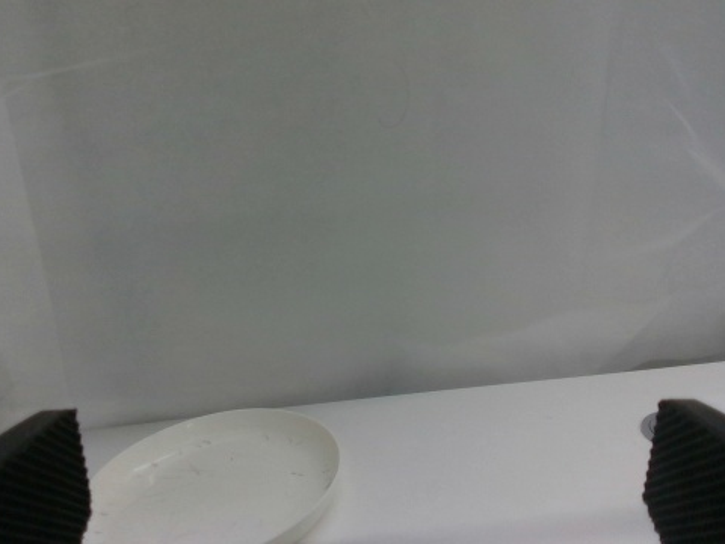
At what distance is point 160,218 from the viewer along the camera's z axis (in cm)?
56.5

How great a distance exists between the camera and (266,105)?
1.784 ft

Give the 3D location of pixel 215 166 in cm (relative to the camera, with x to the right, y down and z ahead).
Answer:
(-12.1, -8.6, 55.6)

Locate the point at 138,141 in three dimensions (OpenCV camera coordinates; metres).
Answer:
(-0.181, -0.106, 0.546)

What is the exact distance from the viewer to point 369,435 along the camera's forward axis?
1.772 feet

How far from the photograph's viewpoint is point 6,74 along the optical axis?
524 mm

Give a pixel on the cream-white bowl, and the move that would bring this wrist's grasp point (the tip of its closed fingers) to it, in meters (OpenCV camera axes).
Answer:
(224,472), offset (-0.106, 0.118, 0.390)

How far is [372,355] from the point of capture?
0.614m

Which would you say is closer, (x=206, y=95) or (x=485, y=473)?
(x=485, y=473)

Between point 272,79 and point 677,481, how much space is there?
0.481 metres

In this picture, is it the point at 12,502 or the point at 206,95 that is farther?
the point at 206,95

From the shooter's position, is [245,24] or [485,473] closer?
[485,473]

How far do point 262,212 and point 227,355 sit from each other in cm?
13.5

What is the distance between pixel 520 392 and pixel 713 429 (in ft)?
1.628

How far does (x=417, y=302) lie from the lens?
602mm

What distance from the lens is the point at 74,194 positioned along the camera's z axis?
1.814 ft

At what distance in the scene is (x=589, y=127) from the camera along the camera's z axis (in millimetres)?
569

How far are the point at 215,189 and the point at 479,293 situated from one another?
24.5cm
